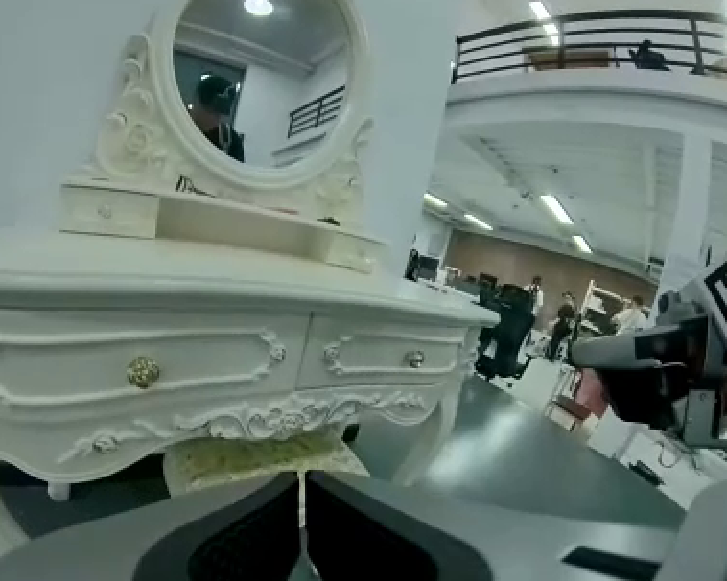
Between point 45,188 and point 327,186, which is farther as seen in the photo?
point 327,186

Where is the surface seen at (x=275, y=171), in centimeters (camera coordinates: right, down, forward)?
(-19.5, -28.4, 64.6)

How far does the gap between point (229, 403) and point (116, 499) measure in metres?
0.736

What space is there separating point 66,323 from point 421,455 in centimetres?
78.2

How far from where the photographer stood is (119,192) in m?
0.368

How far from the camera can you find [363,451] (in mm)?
1101

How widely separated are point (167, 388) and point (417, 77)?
109.8 cm

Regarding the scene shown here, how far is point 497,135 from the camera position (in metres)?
2.974

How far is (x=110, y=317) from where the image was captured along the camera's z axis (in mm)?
190

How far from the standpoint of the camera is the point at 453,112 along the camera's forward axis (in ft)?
9.869

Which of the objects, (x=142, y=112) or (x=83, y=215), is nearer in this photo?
(x=83, y=215)

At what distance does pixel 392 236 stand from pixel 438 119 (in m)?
0.470

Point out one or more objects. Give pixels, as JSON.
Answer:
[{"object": "mirror", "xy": [263, 62]}]

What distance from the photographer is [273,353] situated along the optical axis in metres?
0.333

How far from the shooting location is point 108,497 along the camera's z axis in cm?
49.7

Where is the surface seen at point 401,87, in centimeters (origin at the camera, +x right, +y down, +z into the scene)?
(14.1, -63.3, 85.1)

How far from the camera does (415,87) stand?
88.9cm
